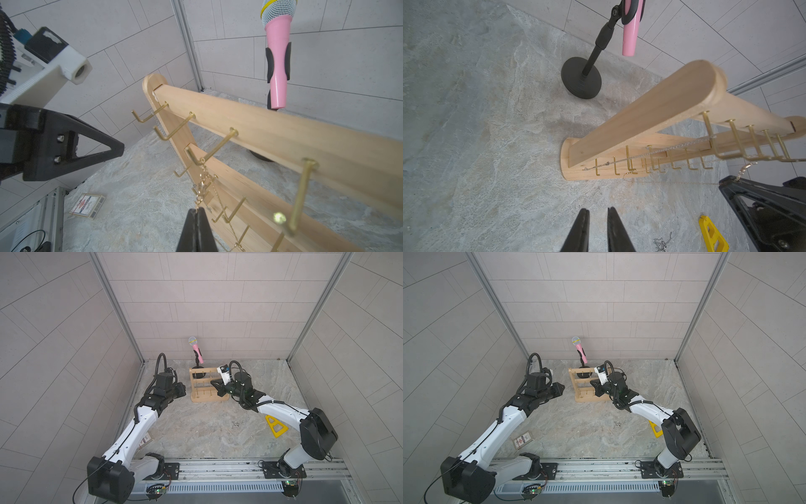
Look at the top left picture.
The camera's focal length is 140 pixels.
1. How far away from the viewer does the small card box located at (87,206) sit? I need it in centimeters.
It's 41.9 cm away.
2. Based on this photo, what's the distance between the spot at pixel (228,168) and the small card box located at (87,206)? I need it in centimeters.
roughly 46.8 cm
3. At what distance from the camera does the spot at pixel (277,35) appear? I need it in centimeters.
That's 22.5 cm.
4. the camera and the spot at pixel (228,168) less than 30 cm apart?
yep
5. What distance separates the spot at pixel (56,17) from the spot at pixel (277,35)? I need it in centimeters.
Around 57.7 cm.
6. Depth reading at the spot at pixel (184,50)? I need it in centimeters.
Roughly 65.1 cm.
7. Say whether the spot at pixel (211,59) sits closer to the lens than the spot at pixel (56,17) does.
nope
